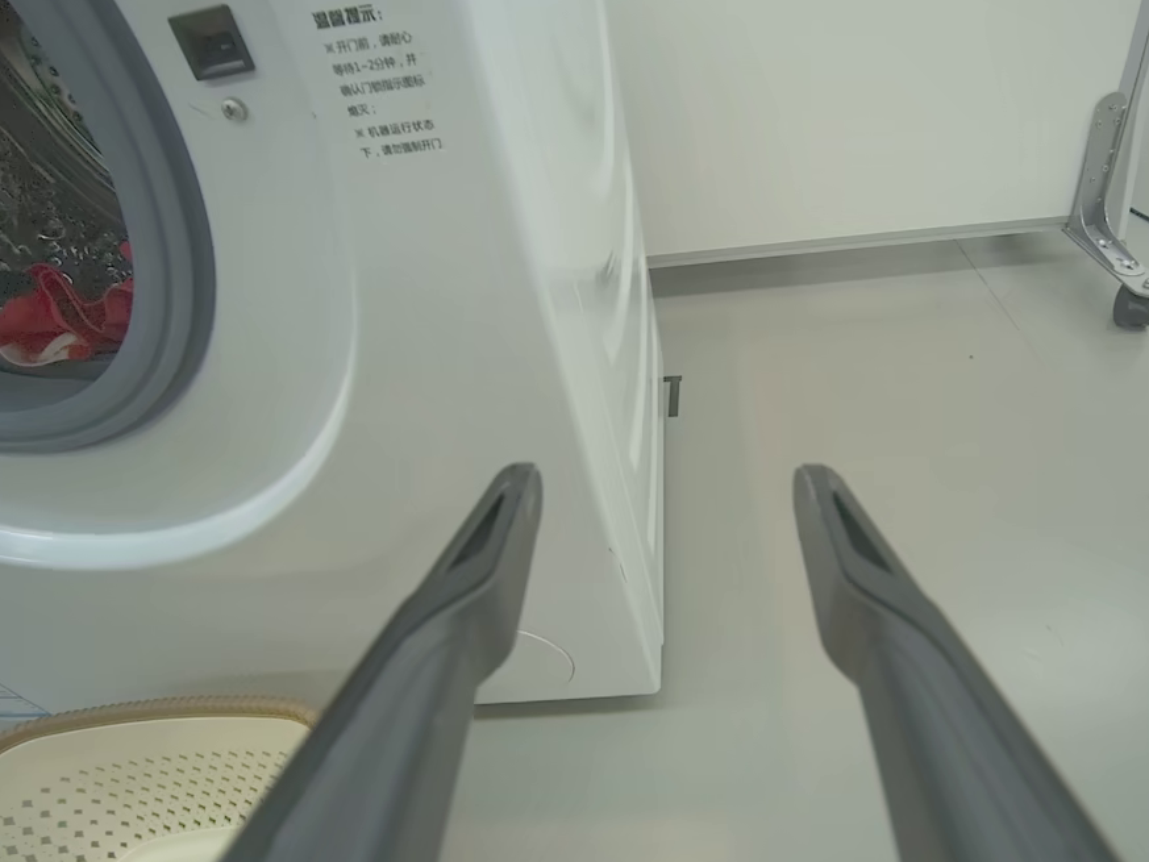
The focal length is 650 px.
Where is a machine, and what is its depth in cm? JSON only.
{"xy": [224, 278], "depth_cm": 26.5}
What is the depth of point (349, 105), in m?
0.205
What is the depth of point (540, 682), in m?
0.443
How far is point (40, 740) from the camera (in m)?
0.374
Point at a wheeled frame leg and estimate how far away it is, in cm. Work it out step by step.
Pixel: (1143, 291)
Edges: (1089, 133), (1132, 328)
Apparent size = √((1132 - 1089)² + (328 - 133)²) = 200 px
True size ≈ 24.2 cm
Depth = focal length × true size / apparent size = 650 × 24.2 / 200 = 78.7 cm
